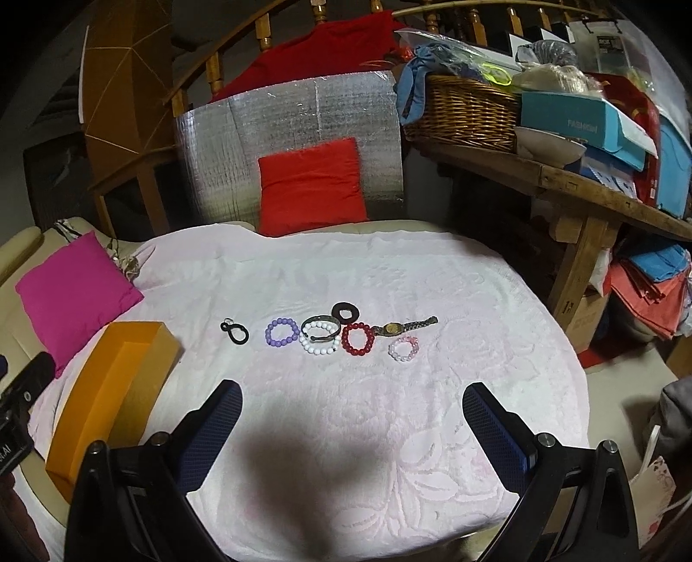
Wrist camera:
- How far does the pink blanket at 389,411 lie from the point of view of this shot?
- approximately 0.297 m
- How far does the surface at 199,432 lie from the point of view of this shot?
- approximately 0.068 m
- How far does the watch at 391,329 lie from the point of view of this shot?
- approximately 0.414 m
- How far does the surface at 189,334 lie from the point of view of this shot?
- approximately 0.449 m
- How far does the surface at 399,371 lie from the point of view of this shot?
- approximately 0.345 m
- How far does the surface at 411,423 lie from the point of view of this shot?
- approximately 0.281 m
